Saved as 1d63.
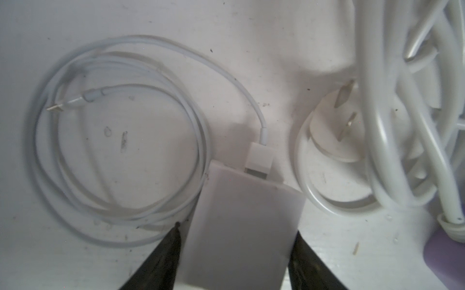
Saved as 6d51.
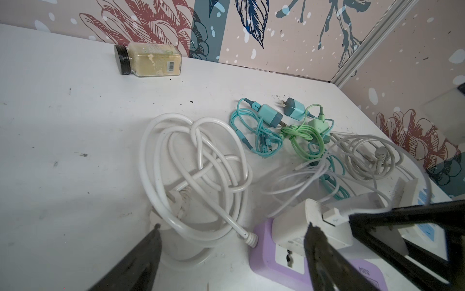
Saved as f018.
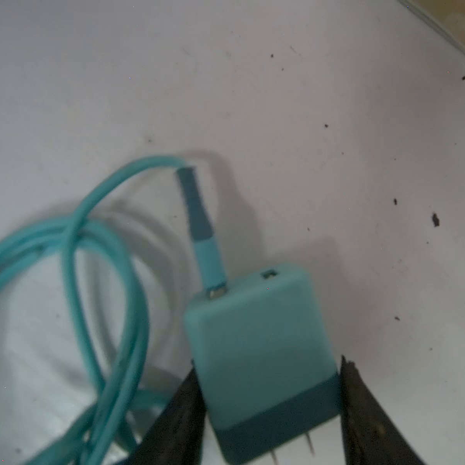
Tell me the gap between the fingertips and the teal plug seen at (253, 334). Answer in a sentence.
Distance from the claw tips to the teal plug seen at (253, 334) is estimated at 2.9cm.
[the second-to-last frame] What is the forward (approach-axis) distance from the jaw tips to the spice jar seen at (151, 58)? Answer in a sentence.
The remaining forward travel before the fingers are even with the spice jar seen at (151, 58) is 25.8cm.
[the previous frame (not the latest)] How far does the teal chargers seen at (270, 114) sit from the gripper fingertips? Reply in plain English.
Straight-line range from the fingertips to the teal chargers seen at (270, 114): 26.1cm.
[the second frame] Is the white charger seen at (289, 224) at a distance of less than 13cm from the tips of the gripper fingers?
Yep.
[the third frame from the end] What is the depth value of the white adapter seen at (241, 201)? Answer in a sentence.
The white adapter seen at (241, 201) is at a depth of 7.4cm.
